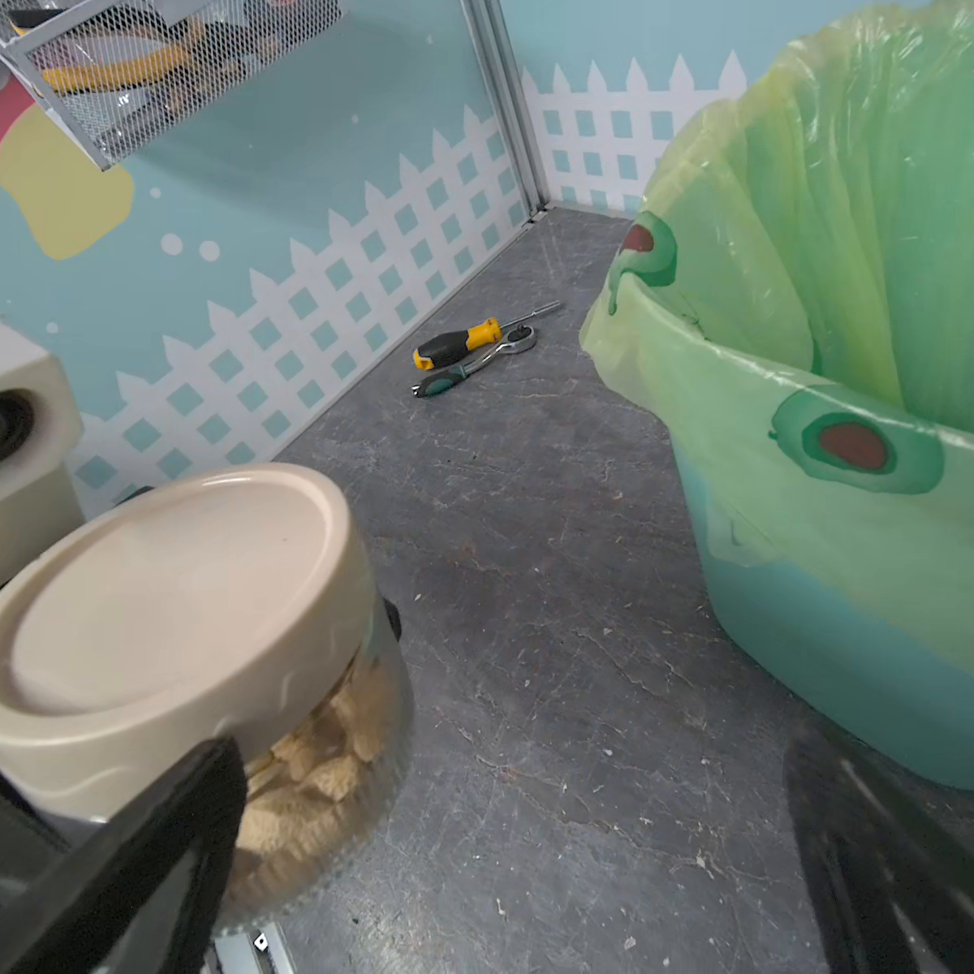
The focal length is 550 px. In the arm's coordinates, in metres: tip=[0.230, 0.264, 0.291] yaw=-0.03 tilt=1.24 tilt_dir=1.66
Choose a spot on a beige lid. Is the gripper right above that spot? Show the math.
Beige lid: at (186, 623)
Going straight down, the gripper lands at: (672, 949)
Error right in the picture ≈ -0.061 m
Error up in the picture ≈ 0.026 m
Picture right, in the arm's axes = (cos(yaw), sin(yaw)) = (cos(-0.03), sin(-0.03)) = (1.000, -0.030)
Picture up, in the arm's axes = (-sin(yaw), cos(yaw)) = (0.030, 1.000)
Move = error right × picture right + error up × picture up = -0.061 × (1.000, -0.030) + 0.026 × (0.030, 1.000) = (-0.060, 0.028) m
New position = tip + move = (0.230, 0.264) + (-0.060, 0.028) = (0.170, 0.292) m
Length of the move = √((-0.060)² + 0.028²) = 0.066 m
Lined up (within 0.02 m)? 0.066 ≥ 0.02, so no
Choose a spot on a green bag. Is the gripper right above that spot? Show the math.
Green bag: at (944, 309)
Going straight down, the gripper lands at: (672, 949)
Error right in the picture ≈ 0.197 m
Error up in the picture ≈ 0.219 m
Picture right, in the arm's axes = (cos(yaw), sin(yaw)) = (cos(-0.03), sin(-0.03)) = (1.000, -0.030)
Picture up, in the arm's axes = (-sin(yaw), cos(yaw)) = (0.030, 1.000)
Move = error right × picture right + error up × picture up = 0.197 × (1.000, -0.030) + 0.219 × (0.030, 1.000) = (0.204, 0.213) m
New position = tip + move = (0.230, 0.264) + (0.204, 0.213) = (0.434, 0.477) m
Length of the move = √(0.204² + 0.213²) = 0.295 m
Lined up (within 0.02 m)? 0.295 ≥ 0.02, so no
